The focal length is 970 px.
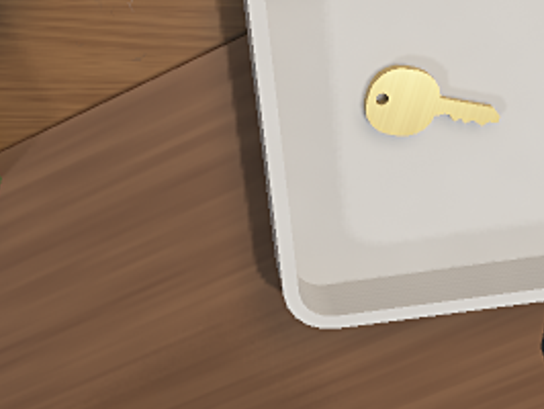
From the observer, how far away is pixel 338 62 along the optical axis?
0.30m

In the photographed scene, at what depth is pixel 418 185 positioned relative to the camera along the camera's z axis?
0.33 meters

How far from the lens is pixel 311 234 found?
0.33 m

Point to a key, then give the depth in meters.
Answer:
(416, 103), 0.309 meters

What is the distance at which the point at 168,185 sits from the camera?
321 millimetres

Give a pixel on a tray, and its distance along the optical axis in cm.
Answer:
(500, 33), 30.5 cm

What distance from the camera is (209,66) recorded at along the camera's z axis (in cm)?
30.2

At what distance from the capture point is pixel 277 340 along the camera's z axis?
35.6 cm
